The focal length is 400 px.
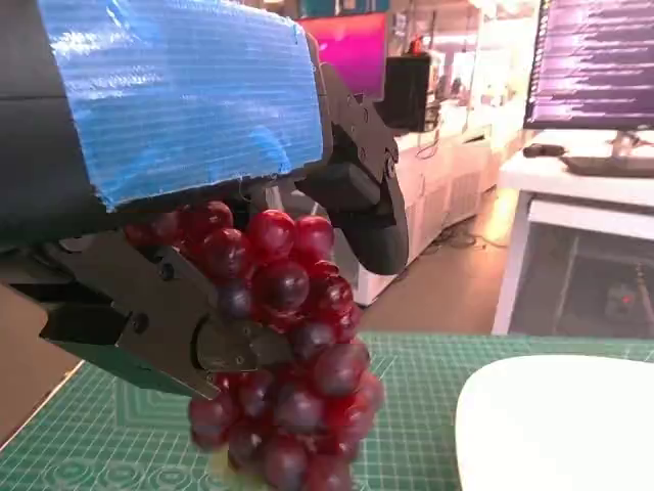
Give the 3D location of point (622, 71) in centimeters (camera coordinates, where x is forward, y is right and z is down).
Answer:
(103.8, 77.8, -46.3)

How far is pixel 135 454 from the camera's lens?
0.28m

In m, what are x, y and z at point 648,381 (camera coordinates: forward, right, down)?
(0.275, 0.224, 0.092)

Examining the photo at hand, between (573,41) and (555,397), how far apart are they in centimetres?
114.2

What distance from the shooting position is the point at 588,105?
3.631ft

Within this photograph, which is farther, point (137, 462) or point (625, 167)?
point (625, 167)

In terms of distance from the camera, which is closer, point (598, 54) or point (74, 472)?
point (74, 472)

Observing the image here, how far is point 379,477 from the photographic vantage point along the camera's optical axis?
0.26 metres

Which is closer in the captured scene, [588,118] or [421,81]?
[588,118]

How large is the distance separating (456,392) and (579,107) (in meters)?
1.11

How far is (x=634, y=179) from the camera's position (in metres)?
1.02

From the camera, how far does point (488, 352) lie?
396 mm

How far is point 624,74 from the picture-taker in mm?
1038

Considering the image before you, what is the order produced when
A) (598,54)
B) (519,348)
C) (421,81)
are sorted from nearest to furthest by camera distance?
(519,348) → (598,54) → (421,81)

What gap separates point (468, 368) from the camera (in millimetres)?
371

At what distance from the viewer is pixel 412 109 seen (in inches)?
81.18

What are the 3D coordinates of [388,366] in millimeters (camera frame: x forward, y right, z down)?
(371, 59, 110)

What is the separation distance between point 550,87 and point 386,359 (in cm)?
109.8

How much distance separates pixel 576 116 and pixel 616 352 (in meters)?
0.97

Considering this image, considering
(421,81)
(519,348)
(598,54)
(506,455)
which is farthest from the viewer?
(421,81)

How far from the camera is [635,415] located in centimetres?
27.3

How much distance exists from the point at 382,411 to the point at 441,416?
4.7cm

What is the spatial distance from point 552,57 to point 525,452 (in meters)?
1.17
